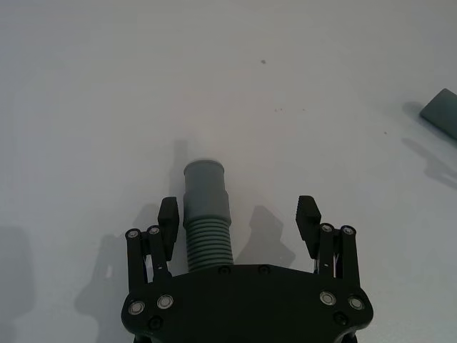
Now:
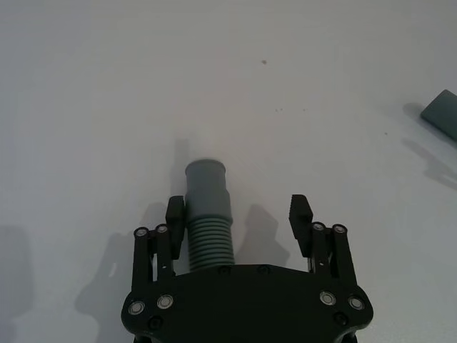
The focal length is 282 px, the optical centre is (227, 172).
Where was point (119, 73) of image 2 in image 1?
[118, 74]
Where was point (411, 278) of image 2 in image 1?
[412, 277]
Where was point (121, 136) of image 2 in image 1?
[121, 137]
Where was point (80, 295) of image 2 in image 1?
[79, 296]
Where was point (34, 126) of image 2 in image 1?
[34, 127]
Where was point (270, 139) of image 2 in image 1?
[269, 139]
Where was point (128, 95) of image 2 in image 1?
[127, 96]
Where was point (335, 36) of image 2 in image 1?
[334, 36]
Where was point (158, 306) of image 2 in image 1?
on the gripper
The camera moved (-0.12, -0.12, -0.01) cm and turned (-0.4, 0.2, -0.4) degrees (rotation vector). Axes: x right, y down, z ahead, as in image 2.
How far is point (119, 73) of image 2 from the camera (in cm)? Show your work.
Same point in image 1: (118, 74)
Lens distortion: small
Corrected for the turn = (118, 74) rotated by (0.4, -0.2, 0.4) degrees = (117, 71)
Disparity in x = 117 - 119 = -2 px, too small to triangulate
Depth ≈ 25.4 cm
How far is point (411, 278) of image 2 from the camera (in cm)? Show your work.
Same point in image 1: (412, 277)
Lens distortion: small
Corrected for the turn = (412, 277) rotated by (0.4, -0.2, 0.4) degrees = (409, 276)
Disparity in x = 409 - 411 = -2 px, too small to triangulate
Depth ≈ 18.4 cm
